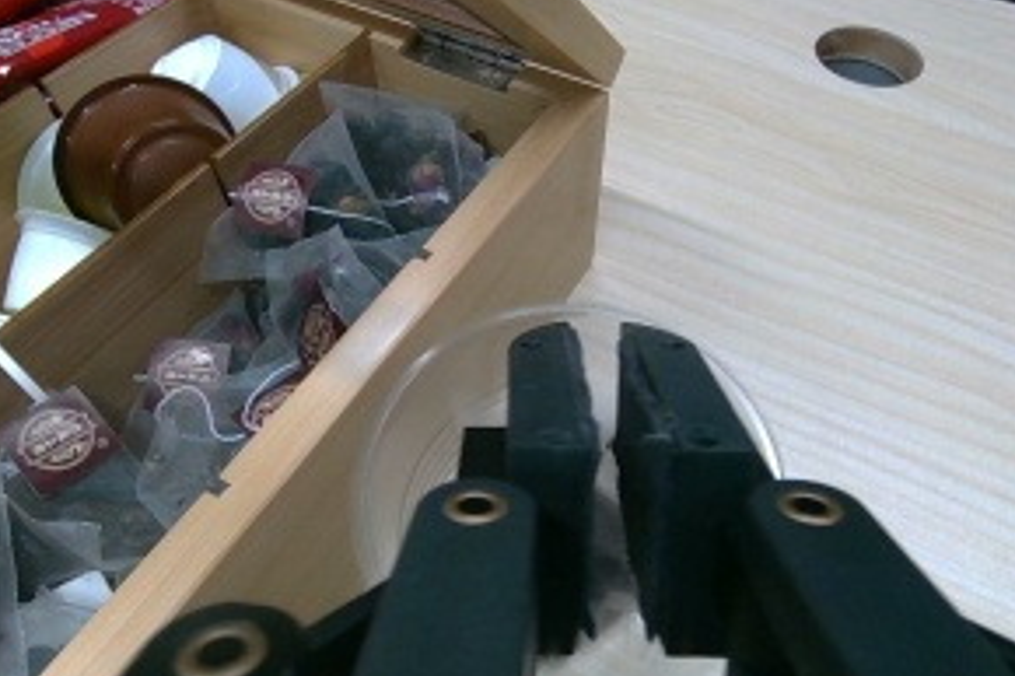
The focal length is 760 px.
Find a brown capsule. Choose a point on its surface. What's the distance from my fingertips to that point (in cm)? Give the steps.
Where the fingertips would meet: at (587, 380), depth ≈ 11.2 cm
Brown capsule: at (127, 134), depth ≈ 20.2 cm
Forward = object depth − fingertip depth = 20.2 − 11.2 = 9.0 cm
Right of the fingertips ≈ -11.6 cm
Down from the fingertips ≈ -6.0 cm
Straight-line distance = √(forward² + right² + down²) = √(9.0² + (-11.6)² + (-6.0)²) = 15.9 cm
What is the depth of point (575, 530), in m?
0.075
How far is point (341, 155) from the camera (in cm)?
21.0
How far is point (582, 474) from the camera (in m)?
0.075
